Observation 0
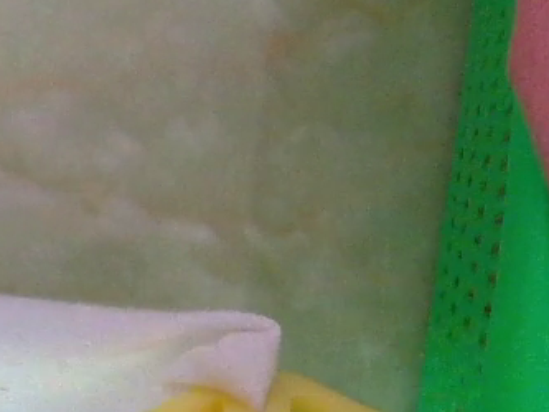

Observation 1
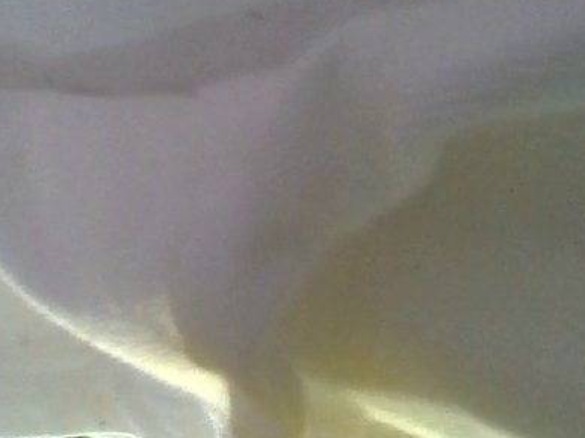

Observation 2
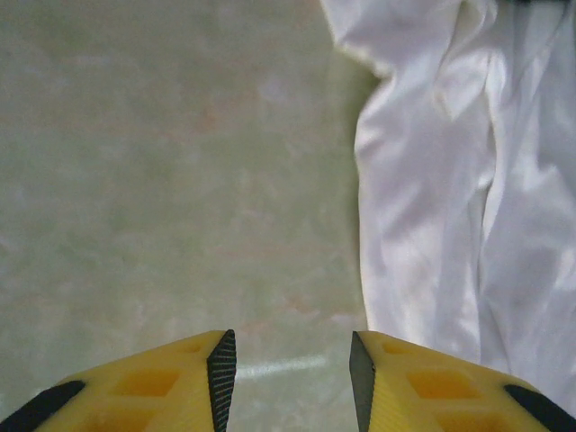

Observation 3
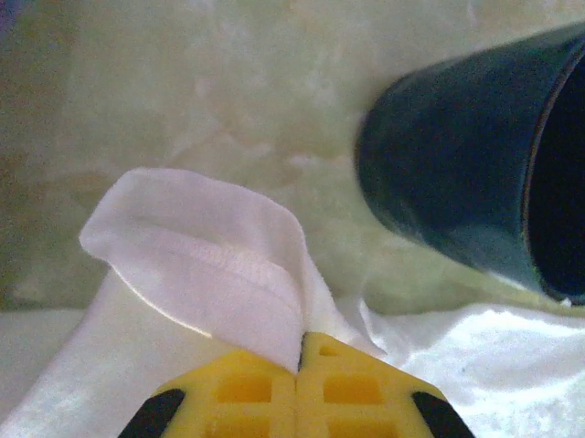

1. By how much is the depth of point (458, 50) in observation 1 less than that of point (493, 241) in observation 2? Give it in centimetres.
18.2
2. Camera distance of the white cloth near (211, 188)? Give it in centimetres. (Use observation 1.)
9.3
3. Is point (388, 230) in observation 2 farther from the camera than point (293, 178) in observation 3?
Yes.
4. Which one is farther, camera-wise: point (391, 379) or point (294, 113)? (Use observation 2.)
point (294, 113)
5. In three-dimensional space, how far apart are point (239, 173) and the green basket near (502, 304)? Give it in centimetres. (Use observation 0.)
10.3
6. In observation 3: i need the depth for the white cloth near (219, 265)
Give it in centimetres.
10.0
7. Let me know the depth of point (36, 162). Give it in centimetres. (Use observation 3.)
11.7
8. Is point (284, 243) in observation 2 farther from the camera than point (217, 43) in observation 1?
Yes.
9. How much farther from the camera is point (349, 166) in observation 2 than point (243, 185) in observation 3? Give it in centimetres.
7.7
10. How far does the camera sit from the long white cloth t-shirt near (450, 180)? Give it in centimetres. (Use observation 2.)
24.1
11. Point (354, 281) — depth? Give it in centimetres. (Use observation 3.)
18.2
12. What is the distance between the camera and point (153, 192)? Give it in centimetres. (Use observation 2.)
18.2
